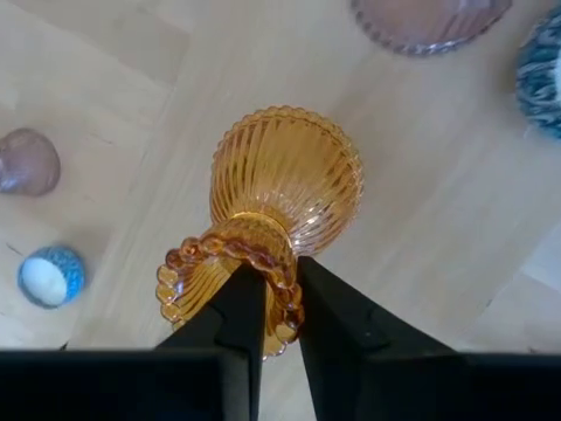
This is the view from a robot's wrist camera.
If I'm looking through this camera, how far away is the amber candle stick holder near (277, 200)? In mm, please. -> Approximately 125 mm.
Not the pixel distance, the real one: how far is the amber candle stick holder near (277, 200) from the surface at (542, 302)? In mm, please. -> Straight line: 336 mm.
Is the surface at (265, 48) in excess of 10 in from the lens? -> no
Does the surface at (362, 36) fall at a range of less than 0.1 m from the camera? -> no
